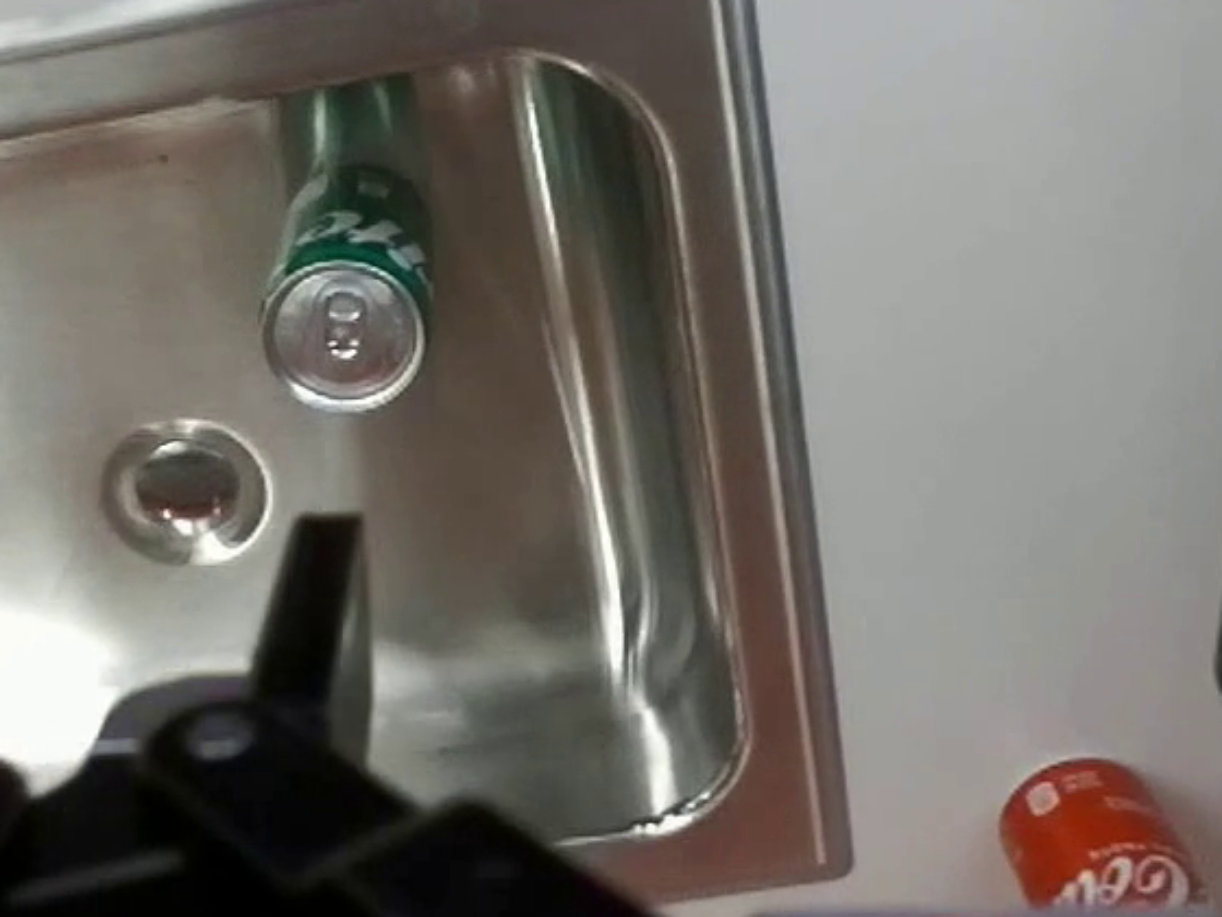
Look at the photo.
### In photo terms, if a rope tied to the drain is pulled leftwards, does the drain move toward the centre or away from the centre?
A) away from the centre
B) toward the centre
A

### For the longest reach from an image edge to the drain, should the arm enter from the left or right edge?
A) left
B) right
B

